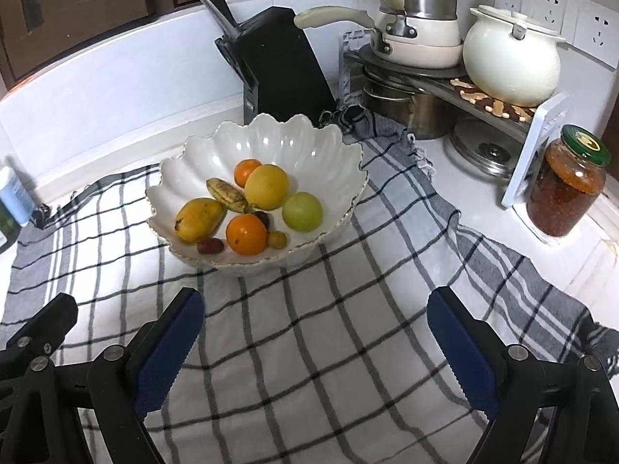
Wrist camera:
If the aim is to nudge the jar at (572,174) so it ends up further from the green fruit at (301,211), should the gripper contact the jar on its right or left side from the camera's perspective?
left
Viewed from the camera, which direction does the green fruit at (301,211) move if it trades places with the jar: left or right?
right
